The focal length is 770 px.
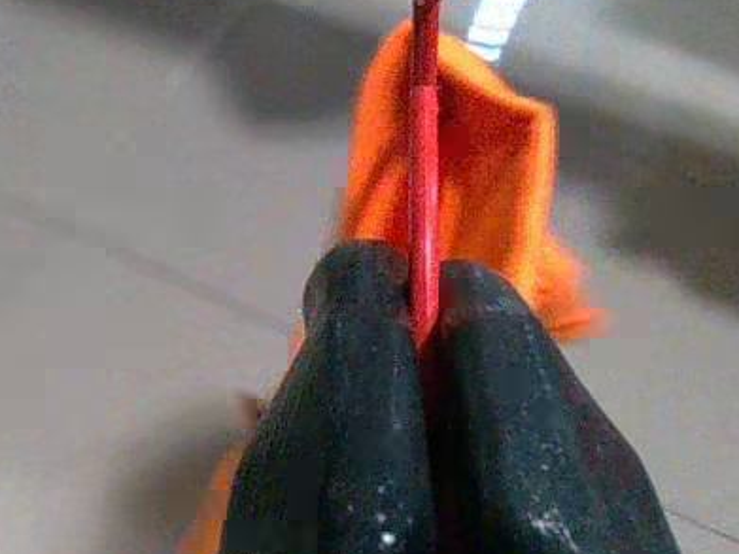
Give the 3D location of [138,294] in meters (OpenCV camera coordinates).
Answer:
(-0.271, 0.020, 0.897)

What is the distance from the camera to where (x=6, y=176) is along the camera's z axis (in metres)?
0.95

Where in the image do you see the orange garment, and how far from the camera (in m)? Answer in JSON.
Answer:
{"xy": [484, 173], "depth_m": 0.132}

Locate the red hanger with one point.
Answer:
(426, 106)

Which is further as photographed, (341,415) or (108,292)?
(108,292)

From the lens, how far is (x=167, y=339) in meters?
0.88

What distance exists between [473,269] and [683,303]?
3.420 feet

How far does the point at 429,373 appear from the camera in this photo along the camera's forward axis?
78 millimetres

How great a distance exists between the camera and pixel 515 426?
6.5 cm

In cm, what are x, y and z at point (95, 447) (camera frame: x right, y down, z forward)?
(-28.6, 17.7, 80.8)

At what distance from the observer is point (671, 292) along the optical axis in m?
1.05

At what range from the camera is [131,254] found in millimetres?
922

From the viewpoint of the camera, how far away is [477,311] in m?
0.08

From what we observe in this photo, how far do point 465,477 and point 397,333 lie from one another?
0.61 inches

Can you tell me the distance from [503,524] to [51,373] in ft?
2.82

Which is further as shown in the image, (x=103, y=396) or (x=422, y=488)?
(x=103, y=396)

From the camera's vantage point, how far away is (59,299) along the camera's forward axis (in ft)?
2.88
